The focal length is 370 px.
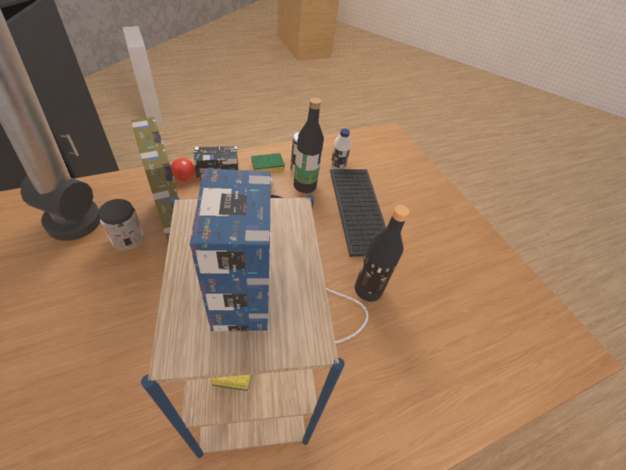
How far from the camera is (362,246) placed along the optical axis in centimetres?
103.8

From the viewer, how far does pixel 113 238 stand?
92.3 cm

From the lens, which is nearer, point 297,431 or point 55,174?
point 297,431

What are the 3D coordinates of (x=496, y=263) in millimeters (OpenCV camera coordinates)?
(534, 83, 1072)

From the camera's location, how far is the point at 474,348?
89.2 centimetres

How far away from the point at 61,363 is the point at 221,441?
381 mm

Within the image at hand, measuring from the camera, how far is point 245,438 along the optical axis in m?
0.711

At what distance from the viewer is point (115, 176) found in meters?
1.132

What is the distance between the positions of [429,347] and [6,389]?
0.898 meters

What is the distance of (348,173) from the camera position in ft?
4.051

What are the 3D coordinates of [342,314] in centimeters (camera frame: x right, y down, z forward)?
(7.3, 19.7, 91.4)

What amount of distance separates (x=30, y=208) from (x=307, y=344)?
99.9 centimetres

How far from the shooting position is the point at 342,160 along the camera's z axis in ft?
4.021

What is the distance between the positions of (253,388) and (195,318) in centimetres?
21.3

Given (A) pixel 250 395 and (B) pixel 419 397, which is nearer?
(A) pixel 250 395

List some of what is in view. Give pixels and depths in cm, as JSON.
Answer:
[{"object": "box", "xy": [233, 247], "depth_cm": 30.3}, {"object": "bottle", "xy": [341, 150], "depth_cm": 119.6}, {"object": "sponge", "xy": [268, 162], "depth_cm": 121.3}]

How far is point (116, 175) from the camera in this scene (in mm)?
1137

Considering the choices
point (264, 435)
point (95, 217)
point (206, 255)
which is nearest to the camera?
point (206, 255)
